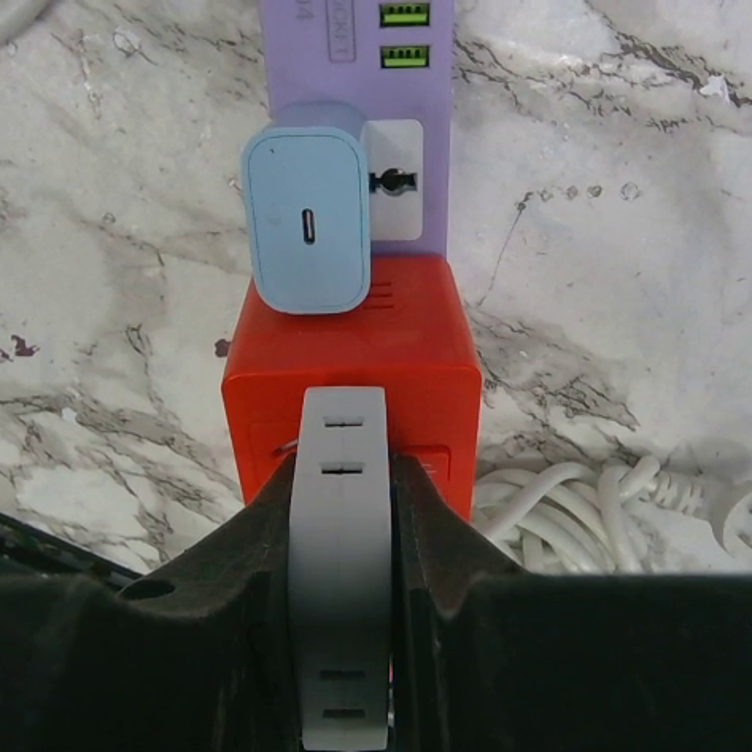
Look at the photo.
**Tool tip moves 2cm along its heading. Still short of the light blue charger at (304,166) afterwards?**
Yes.

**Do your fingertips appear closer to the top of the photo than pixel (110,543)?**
Yes.

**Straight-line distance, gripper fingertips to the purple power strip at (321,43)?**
10.7cm.

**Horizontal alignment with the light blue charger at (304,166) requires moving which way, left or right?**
Left.

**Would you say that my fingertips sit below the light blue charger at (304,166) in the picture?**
Yes.

